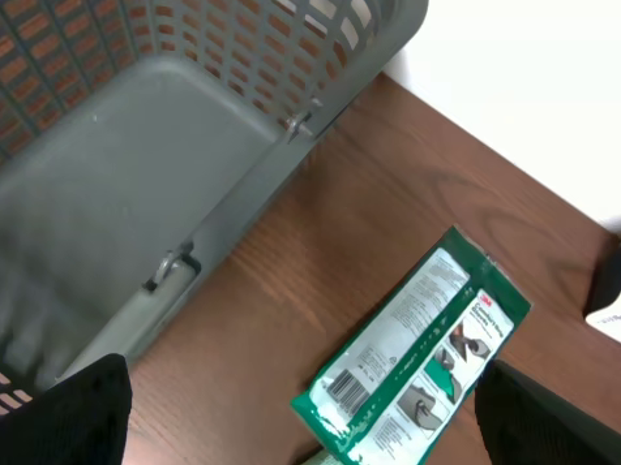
**Guess how far the surface at <184, 367> is from the lens.**
0.430 m.

**Of the surface at <488, 392> and the surface at <568, 198>, is the latter farther from the camera? Answer yes or no.**
Yes.

**Find which of the surface at <193, 209> and the surface at <604, 429> lies farther from the camera.**
The surface at <193, 209>.

**How far away from the viewer does the surface at <437, 249> sit?**
0.525 m.

**Give the depth of the surface at <317, 334> relative to the camera.**
0.466 m.

**Next, the distance between the surface at <604, 429> and the surface at <184, 367>.**
0.419 m.

